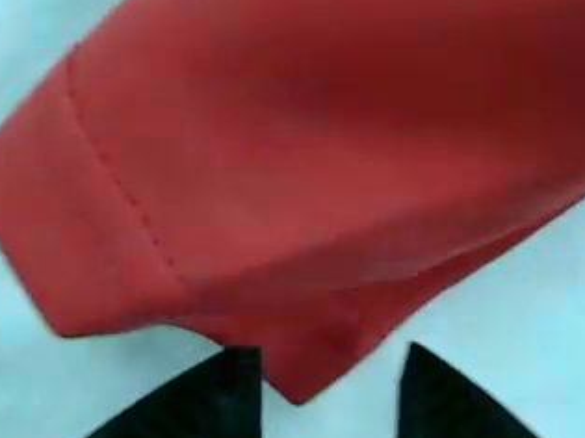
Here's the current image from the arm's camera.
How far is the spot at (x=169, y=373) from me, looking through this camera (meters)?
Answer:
About 0.148 m
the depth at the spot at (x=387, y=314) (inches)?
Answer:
About 5.3 in
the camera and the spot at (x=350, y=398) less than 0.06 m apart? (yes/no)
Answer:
No
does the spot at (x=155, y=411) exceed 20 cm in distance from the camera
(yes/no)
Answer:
No
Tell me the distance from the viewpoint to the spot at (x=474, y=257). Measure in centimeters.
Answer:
About 13.4 cm
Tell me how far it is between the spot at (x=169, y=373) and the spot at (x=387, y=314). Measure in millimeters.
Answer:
About 41 mm
